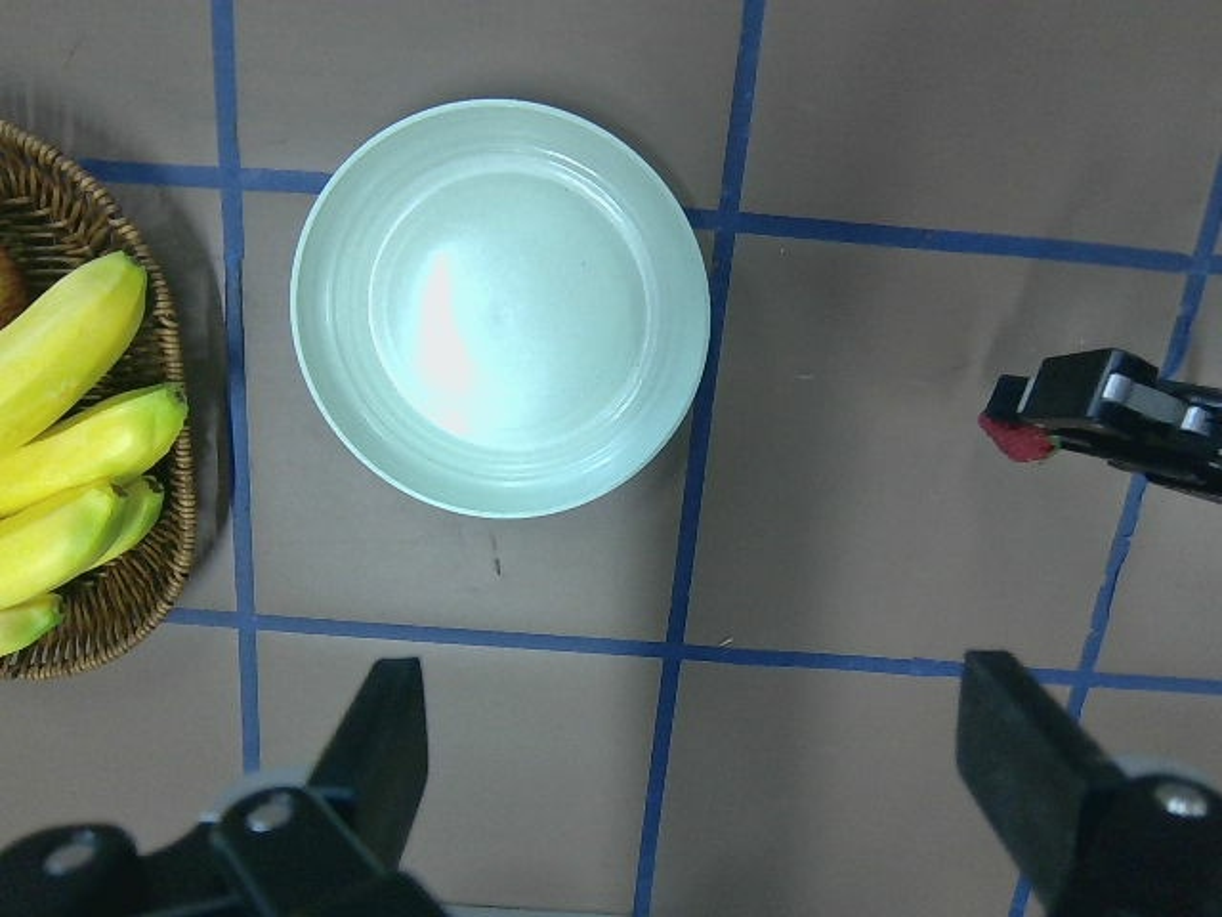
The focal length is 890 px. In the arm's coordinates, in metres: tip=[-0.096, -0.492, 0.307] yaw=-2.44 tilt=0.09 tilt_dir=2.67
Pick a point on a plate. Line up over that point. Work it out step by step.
Plate: at (499, 304)
Going straight down, the gripper lands at: (641, 363)
Offset right in the image ≈ -0.070 m
Offset up in the image ≈ 0.030 m
Image right, in the arm's axes = (cos(yaw), sin(yaw)) = (cos(-2.44), sin(-2.44)) = (-0.764, -0.645)
Image up, in the arm's axes = (-sin(yaw), cos(yaw)) = (0.645, -0.764)
Move = offset right × image right + offset up × image up = -0.070 × (-0.764, -0.645) + 0.030 × (0.645, -0.764) = (0.073, 0.022) m
Target = tip + move = (-0.096, -0.492) + (0.073, 0.022) = (-0.023, -0.470) m
Length of the move = √(0.073² + 0.022²) = 0.076 m
Already lined up (within 0.02 m)? 0.076 ≥ 0.02, so no
